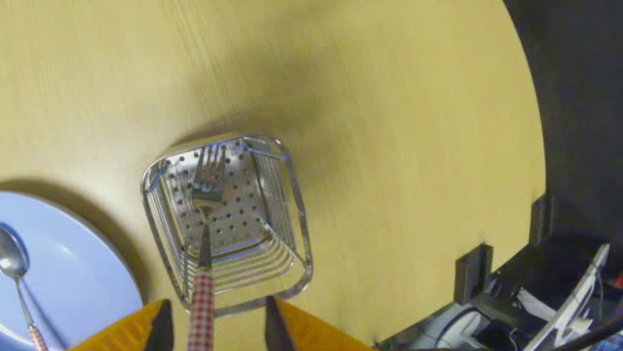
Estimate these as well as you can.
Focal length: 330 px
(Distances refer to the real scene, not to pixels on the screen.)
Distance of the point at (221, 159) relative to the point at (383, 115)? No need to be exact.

Roughly 0.16 meters.

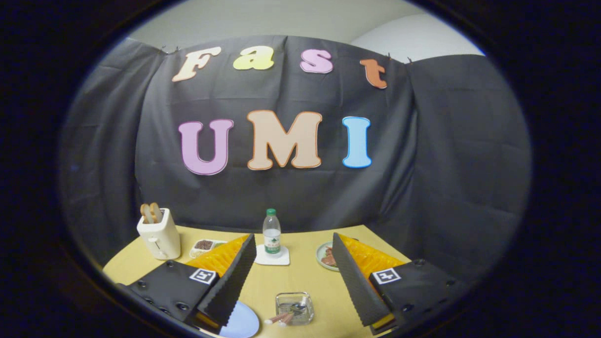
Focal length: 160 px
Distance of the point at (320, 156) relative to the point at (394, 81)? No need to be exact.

Roughly 0.83 meters.

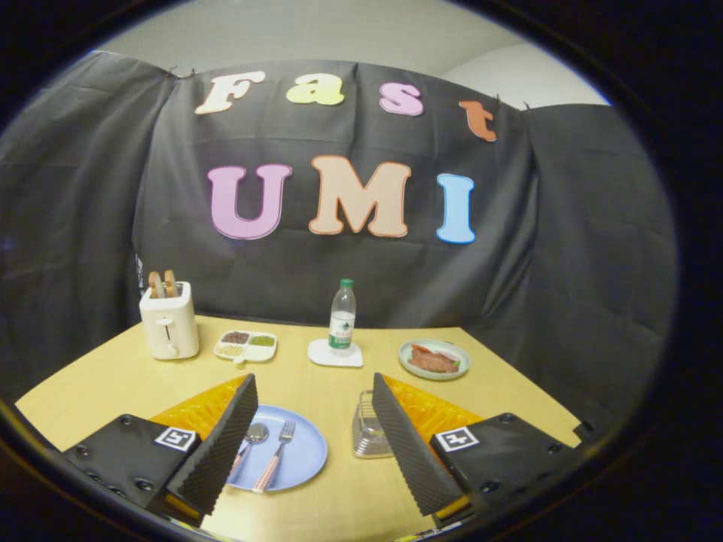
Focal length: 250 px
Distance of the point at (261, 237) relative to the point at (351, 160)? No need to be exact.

Roughly 0.44 meters.

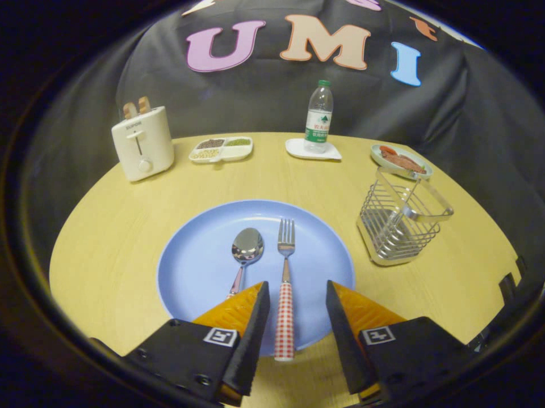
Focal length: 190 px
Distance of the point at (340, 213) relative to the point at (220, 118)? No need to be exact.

Roughly 0.63 meters.

